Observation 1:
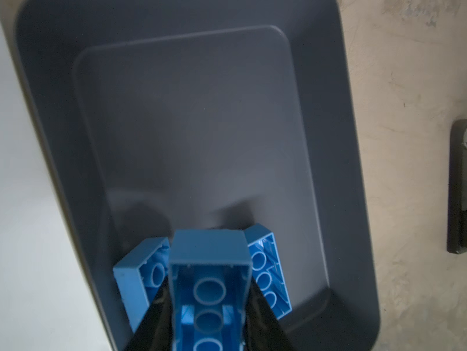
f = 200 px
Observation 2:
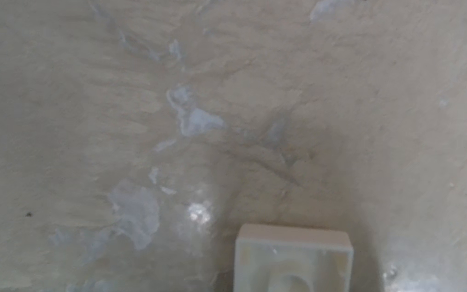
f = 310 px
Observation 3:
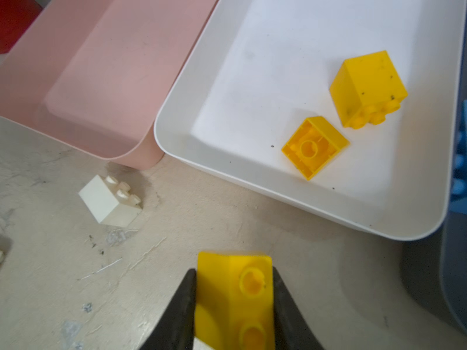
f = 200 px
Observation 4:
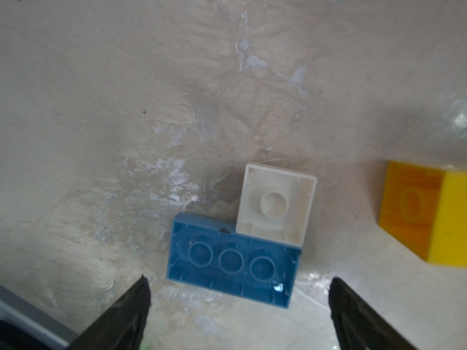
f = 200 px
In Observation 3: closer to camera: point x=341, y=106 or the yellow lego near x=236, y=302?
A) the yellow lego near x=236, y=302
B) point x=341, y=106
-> A
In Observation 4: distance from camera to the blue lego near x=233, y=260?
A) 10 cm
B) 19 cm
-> A
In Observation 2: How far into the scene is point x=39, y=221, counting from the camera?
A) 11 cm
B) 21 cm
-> A
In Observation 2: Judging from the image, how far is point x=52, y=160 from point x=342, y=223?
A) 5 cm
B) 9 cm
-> B
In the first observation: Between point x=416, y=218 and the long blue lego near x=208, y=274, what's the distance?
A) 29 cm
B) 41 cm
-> A
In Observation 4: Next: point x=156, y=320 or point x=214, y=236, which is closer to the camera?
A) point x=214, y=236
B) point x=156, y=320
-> A
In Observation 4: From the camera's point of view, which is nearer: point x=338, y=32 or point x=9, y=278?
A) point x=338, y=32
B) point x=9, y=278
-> A
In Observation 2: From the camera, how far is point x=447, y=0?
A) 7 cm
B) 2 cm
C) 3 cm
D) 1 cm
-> A
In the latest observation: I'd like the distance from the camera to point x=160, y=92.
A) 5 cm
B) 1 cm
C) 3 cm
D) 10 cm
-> D
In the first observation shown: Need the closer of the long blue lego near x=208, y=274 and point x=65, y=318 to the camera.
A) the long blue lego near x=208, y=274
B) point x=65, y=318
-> A
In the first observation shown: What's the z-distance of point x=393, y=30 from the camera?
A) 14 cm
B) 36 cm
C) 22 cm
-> C
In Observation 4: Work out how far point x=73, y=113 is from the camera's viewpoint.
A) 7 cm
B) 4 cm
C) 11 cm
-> C
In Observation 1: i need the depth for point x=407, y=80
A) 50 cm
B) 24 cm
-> B
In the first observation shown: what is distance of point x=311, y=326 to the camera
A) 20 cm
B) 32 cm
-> A
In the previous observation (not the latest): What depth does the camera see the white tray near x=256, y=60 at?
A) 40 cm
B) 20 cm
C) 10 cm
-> B
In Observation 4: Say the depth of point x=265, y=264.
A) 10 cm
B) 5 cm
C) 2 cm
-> A
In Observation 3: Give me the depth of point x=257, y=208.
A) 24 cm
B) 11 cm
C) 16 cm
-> C
